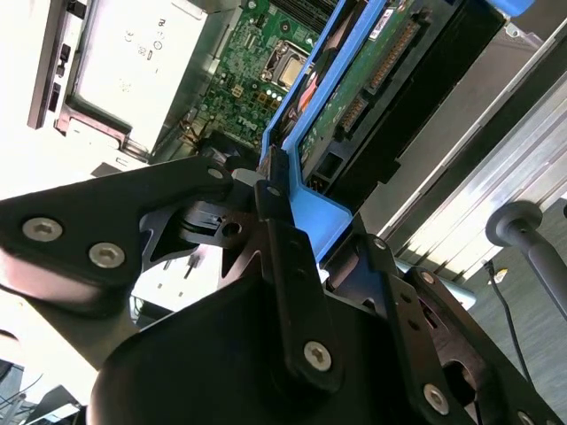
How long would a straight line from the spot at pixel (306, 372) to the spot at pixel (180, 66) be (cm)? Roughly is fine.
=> 28 cm
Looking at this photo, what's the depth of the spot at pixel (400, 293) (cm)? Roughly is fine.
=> 10 cm
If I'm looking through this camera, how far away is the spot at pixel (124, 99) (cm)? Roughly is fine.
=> 30 cm
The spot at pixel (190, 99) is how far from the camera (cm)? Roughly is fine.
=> 41 cm
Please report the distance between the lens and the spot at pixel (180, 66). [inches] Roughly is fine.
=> 11 in
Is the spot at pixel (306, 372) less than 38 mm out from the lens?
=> no
